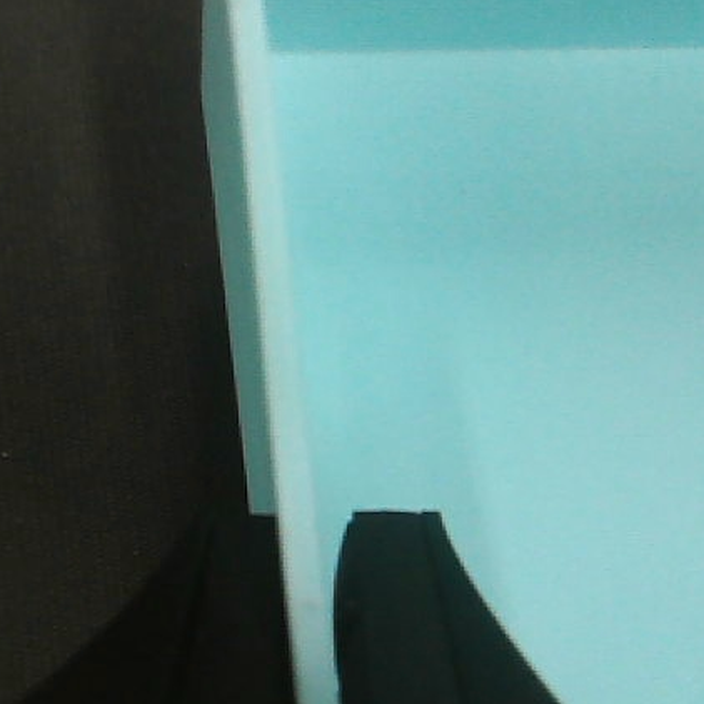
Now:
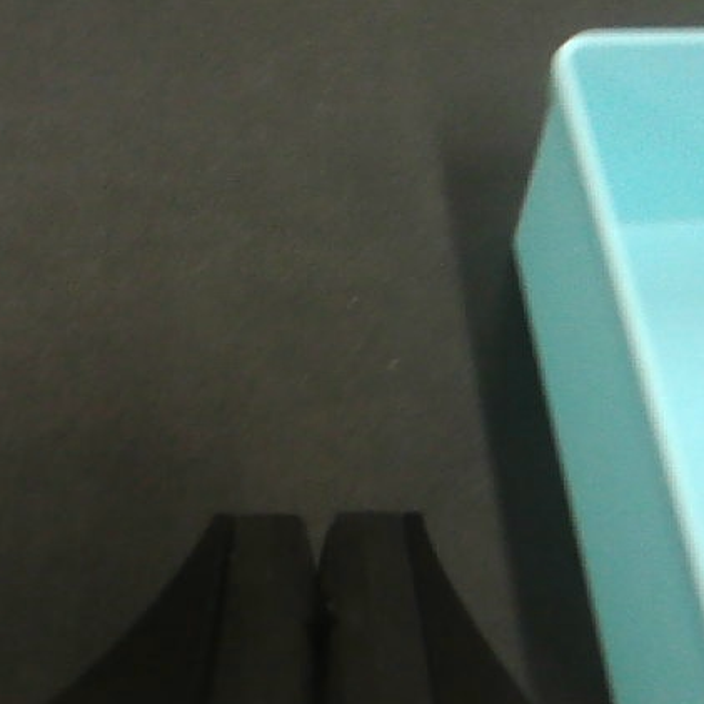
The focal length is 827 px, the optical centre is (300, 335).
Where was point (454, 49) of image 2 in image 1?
out of view
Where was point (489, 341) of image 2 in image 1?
[172, 400]
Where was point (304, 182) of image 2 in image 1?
out of view
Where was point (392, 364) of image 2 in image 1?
[28, 459]
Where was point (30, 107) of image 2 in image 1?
out of view
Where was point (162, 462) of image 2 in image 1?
out of view
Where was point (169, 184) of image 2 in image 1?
out of view
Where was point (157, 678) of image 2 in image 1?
on the gripper
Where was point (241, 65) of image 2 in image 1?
out of view
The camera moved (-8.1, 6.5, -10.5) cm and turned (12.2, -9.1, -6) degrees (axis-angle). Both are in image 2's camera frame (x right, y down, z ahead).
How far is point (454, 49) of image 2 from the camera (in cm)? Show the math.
In image 1: out of view, so can't triangulate
Estimated depth ≈ 41.9 cm
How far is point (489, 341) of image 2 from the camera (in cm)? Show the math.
In image 1: (172, 400)
Lens distortion: small
With the camera's turn undone = (172, 400) rotated by (-12.2, 9.1, 6) degrees = (287, 574)
Shift in y = 574 - 341 = 233 px
Pixels from centre = 574 - 335 = 239 px
Depth = (focal length × move down - pixels from centre × move ahead) / shift = (827 × 6.5 - 239 × (-10.5)) / 233 = (5375.5 - (-2509.5)) / 233 = 7885 / 233 = 33.8 cm
